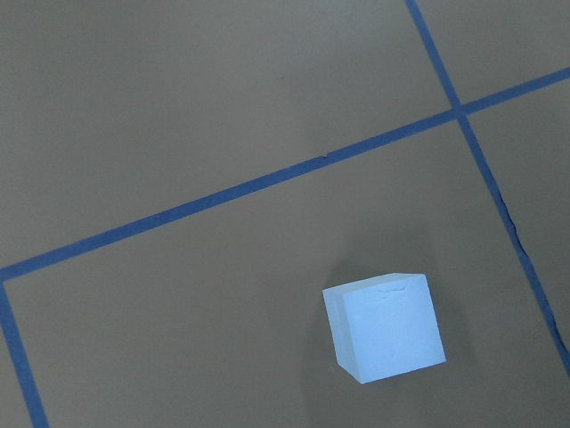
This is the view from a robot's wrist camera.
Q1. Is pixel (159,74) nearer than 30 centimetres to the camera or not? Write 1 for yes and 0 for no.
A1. 0

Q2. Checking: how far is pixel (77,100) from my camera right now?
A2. Approx. 34.1 centimetres.

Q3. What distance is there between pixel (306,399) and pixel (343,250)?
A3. Approx. 12.5 centimetres.

